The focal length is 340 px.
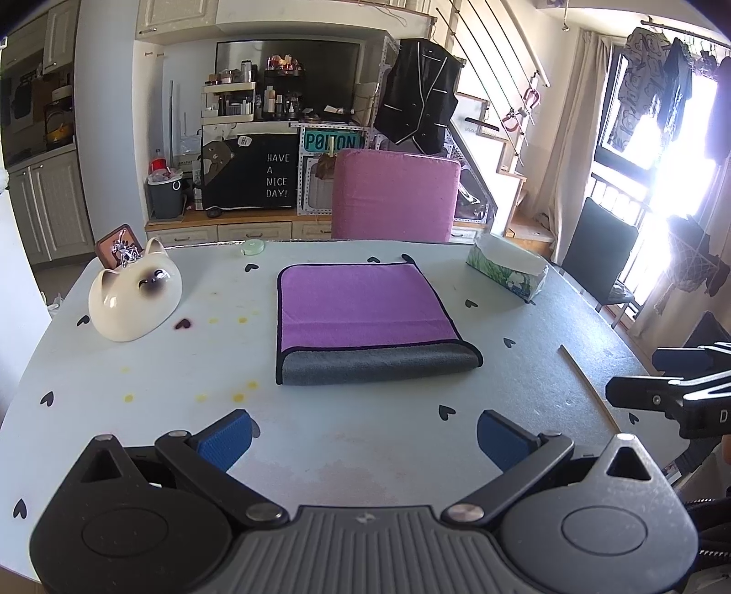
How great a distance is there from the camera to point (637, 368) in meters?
0.56

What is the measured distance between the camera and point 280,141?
177.0 centimetres

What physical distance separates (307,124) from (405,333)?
170.9cm

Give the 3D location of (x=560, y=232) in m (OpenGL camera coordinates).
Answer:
(1.739, 0.891, -2.563)

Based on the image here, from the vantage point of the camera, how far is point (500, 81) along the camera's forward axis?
5.359ft

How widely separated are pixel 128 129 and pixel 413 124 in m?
1.70

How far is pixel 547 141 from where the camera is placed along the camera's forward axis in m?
2.38

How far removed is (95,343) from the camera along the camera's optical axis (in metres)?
0.44

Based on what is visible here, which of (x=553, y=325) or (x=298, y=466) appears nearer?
(x=298, y=466)

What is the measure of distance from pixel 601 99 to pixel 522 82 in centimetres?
95.1

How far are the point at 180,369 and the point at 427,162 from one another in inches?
71.27

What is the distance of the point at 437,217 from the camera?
2007 millimetres

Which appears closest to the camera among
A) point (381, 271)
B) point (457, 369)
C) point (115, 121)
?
point (457, 369)

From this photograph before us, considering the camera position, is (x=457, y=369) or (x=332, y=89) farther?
(x=332, y=89)

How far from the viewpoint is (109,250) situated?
1.379ft

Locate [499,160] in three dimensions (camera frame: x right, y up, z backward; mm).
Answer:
(950, 1218, -2045)

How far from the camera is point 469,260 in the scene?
2.499 ft

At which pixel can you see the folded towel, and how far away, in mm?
[366,320], 561 mm
